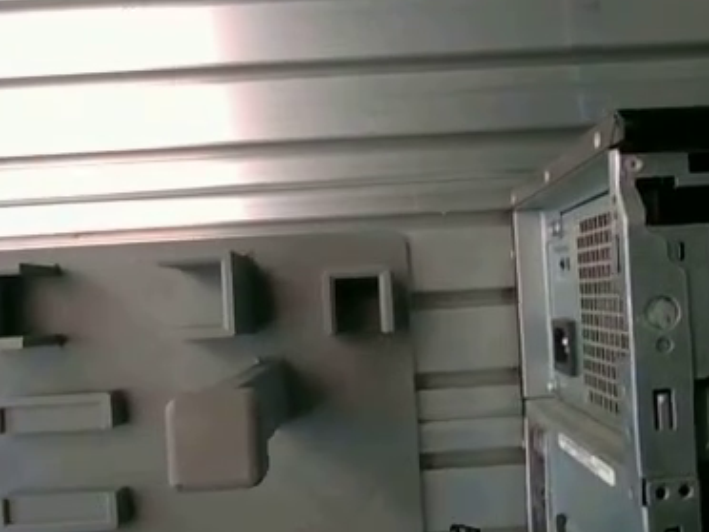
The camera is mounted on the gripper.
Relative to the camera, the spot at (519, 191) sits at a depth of 35 cm.
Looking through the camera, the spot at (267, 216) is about 38 cm away.
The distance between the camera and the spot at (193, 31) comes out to 38 cm.
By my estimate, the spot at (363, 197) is 38 cm from the camera.
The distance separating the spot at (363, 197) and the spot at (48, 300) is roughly 16 cm.
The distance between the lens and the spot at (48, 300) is 37 cm.
